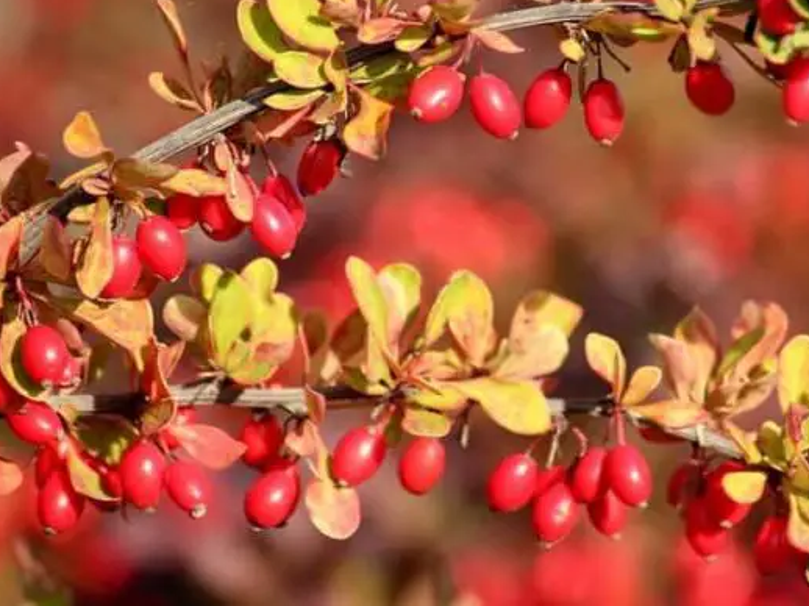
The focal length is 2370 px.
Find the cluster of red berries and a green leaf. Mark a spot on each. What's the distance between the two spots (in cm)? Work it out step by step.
Cluster of red berries: pixel (509, 108), depth ≈ 40.6 cm
Green leaf: pixel (509, 403), depth ≈ 40.6 cm
Difference in the image plane ≈ 5.1 cm
Depth difference = 40.6 - 40.6 = 0.0 cm
Total distance = √(difference in the image plane² + depth difference²) = √(5.1² + 0.0²) = 5.1 cm
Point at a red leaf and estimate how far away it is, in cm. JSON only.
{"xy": [208, 444], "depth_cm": 41.5}
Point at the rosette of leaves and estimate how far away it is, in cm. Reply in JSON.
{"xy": [236, 320], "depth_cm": 41.2}
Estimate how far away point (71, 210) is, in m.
0.390
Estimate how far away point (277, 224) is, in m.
0.390
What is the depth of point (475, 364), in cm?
41.8
